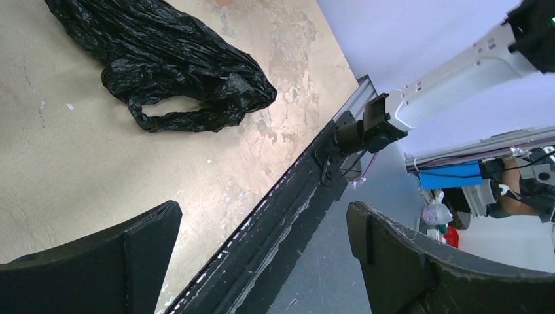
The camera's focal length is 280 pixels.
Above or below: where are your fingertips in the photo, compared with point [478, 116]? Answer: The fingertips appear below point [478, 116] in the photo.
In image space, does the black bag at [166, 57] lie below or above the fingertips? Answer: In the image, the black bag at [166, 57] is above the fingertips.
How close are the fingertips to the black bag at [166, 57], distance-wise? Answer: Around 23.9 centimeters, I'd say.
